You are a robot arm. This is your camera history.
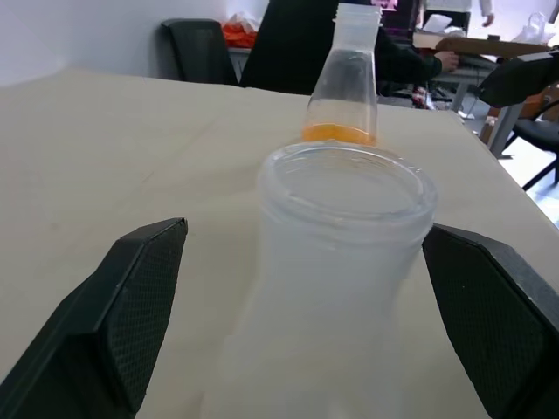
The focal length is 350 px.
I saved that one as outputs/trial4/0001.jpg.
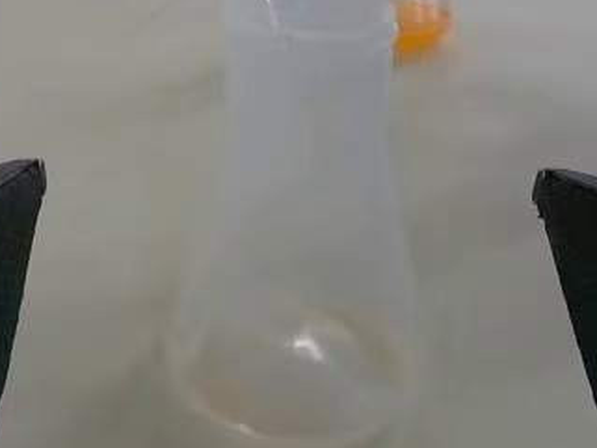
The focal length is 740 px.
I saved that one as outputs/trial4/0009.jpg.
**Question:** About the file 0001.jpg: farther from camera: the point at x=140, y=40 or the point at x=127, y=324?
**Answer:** the point at x=140, y=40

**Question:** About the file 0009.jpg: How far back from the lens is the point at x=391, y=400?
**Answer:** 0.234 m

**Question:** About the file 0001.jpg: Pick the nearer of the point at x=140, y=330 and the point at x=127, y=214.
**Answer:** the point at x=140, y=330

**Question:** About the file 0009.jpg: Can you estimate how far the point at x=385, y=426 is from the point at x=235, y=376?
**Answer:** 0.049 m

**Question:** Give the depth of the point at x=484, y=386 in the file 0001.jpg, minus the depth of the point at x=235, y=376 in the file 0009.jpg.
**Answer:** -0.169 m

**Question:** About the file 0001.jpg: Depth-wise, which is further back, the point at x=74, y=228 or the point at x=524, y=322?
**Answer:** the point at x=74, y=228

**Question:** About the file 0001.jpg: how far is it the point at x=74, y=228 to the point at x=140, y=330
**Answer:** 0.258 m

